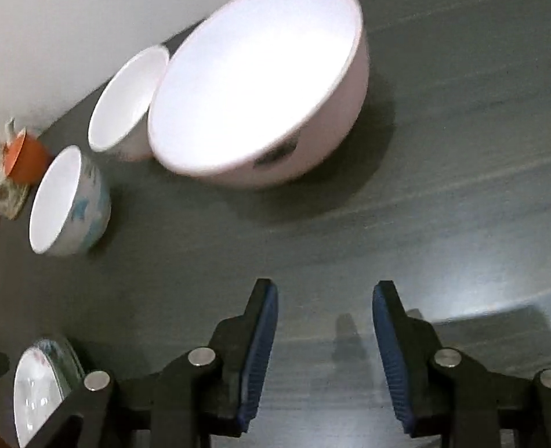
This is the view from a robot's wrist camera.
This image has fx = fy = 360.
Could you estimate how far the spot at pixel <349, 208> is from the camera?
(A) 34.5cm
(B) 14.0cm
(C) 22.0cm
C
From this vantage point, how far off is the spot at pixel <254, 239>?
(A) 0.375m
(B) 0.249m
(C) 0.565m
B
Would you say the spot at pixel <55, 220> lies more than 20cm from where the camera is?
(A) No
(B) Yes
B
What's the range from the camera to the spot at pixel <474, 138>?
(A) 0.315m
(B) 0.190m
B
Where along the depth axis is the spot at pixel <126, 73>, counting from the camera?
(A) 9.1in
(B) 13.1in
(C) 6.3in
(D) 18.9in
B
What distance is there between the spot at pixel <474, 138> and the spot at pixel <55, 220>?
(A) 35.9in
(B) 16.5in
B
